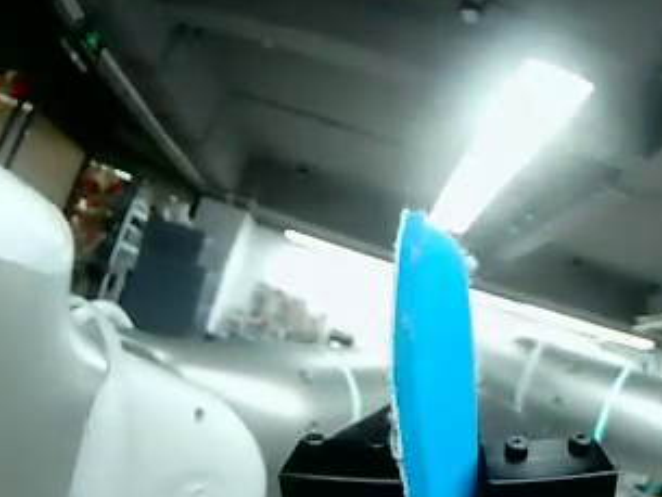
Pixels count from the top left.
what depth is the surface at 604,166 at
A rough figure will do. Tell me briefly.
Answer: About 255 centimetres.
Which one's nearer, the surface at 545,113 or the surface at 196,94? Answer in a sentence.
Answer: I'd say the surface at 545,113.
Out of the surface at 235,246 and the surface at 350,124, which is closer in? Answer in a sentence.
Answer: It looks like the surface at 350,124 is nearer.
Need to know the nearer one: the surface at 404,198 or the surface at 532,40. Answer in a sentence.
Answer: The surface at 532,40 is the nearer one.
